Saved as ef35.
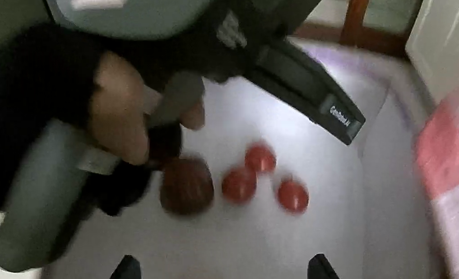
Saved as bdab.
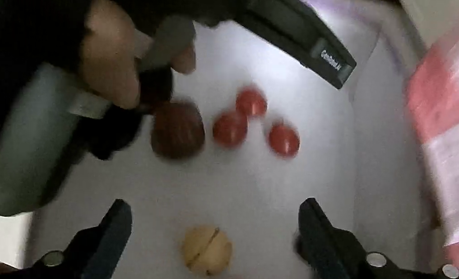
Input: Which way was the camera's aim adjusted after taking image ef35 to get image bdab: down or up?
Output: down
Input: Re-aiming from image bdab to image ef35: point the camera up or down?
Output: up
